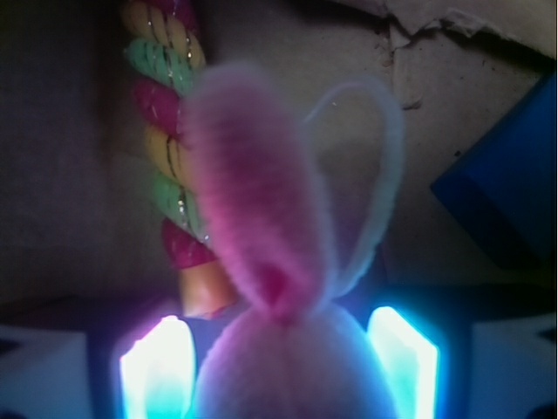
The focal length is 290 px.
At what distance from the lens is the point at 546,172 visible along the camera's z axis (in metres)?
0.07

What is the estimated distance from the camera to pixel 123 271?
90mm

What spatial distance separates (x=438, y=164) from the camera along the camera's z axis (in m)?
0.08

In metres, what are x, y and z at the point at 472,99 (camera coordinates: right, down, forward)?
(0.063, -0.035, 0.083)

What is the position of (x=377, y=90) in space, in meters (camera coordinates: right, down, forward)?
(0.034, -0.037, 0.086)

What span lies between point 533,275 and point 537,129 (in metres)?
0.04

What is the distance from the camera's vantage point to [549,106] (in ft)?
0.22

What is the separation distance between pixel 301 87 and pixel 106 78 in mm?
66

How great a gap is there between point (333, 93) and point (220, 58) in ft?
0.13

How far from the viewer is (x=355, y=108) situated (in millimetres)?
84

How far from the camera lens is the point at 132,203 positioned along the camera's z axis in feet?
0.30

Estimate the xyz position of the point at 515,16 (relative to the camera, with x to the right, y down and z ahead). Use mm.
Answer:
(83, -65, 81)

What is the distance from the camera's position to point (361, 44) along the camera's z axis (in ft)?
0.29

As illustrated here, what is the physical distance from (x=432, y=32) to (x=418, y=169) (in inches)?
1.77

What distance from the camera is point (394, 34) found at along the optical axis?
86mm

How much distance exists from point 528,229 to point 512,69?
0.05 meters

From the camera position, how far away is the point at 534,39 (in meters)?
0.08

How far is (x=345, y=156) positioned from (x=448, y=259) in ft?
0.14

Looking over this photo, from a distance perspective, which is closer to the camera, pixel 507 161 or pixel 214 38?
pixel 507 161
